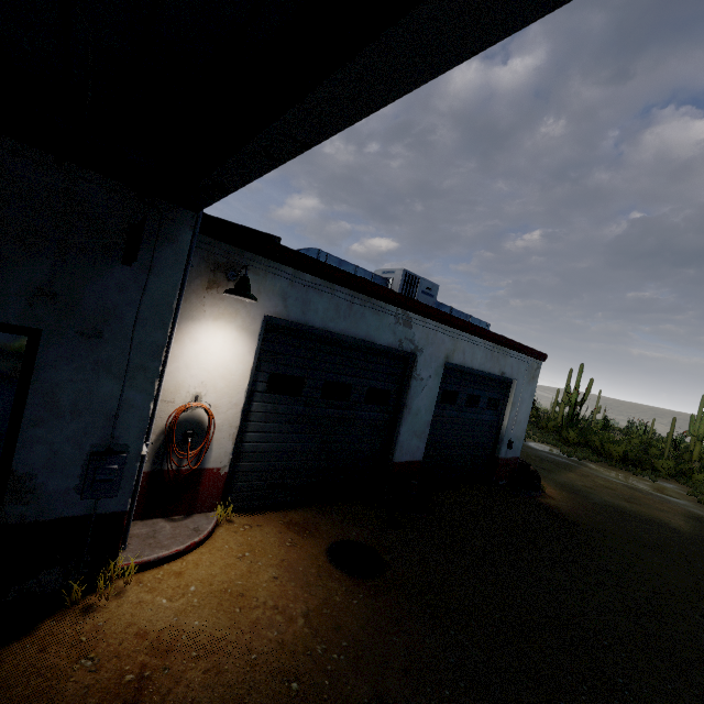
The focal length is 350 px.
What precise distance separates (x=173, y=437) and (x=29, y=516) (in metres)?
1.57

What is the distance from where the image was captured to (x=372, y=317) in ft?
21.7

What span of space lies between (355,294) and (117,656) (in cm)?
531

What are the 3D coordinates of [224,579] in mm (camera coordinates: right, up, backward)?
(-1492, -2667, -4133)

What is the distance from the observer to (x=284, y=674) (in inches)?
125

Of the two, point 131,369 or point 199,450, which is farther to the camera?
point 199,450

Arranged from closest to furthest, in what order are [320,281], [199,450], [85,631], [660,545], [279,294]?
[85,631]
[199,450]
[279,294]
[320,281]
[660,545]

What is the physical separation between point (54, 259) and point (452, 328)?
710 centimetres

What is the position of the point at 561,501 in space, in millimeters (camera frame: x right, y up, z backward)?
(6576, -4678, -11047)

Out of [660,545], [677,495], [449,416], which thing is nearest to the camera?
[449,416]

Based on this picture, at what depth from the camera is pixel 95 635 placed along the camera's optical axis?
10.3ft

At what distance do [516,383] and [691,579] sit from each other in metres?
5.50

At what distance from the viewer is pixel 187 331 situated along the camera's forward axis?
15.3 feet

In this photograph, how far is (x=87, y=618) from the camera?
3.28 meters

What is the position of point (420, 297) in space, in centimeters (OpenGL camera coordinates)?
(170, 135, -872)

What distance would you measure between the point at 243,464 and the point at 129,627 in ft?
8.22

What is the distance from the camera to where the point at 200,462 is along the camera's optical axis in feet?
15.9

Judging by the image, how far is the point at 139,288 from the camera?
3.49m

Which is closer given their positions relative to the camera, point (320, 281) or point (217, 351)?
point (217, 351)

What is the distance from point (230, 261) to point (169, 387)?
1882 millimetres

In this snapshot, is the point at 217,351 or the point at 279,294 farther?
the point at 279,294

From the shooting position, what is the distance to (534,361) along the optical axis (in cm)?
1092

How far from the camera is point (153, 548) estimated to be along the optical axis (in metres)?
4.18
